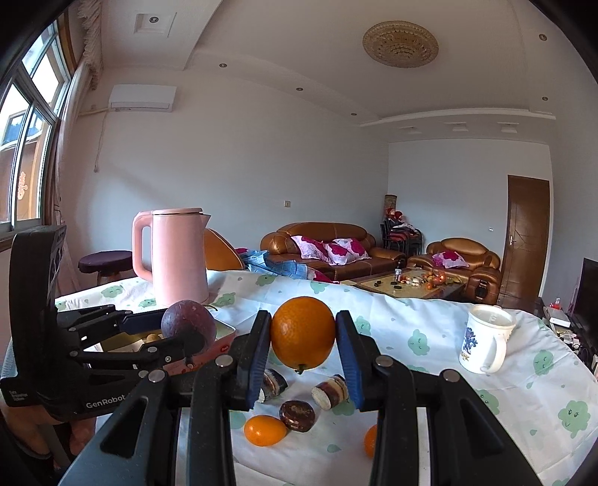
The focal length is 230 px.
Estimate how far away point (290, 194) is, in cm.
313.5
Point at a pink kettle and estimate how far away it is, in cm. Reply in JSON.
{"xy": [177, 274], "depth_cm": 44.5}
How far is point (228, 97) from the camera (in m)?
2.290
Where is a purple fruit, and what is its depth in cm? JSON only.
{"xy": [185, 314], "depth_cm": 16.7}
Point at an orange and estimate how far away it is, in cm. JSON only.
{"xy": [302, 329], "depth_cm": 10.7}
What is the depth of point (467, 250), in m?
2.982
